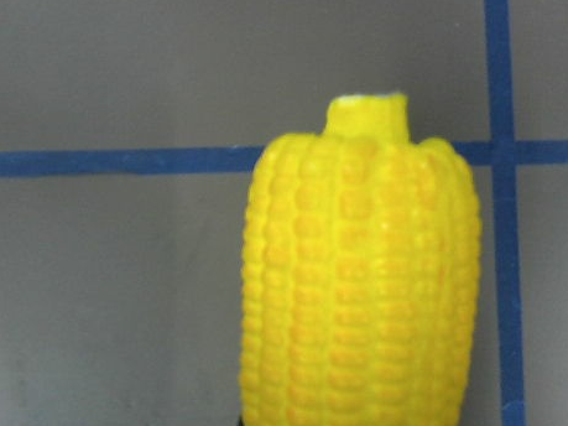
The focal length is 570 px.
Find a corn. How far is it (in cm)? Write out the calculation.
Location: (360, 274)
Edges: (243, 309), (474, 314)
Apparent span = √((474 − 243)² + (314 − 309)²) = 231 px
True span ≈ 4.9 cm
Depth = focal length × true span ÷ apparent span = 570 × 4.9 ÷ 231 = 12.1 cm
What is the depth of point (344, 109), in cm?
12.4
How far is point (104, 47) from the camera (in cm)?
21.3
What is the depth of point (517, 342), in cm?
23.1
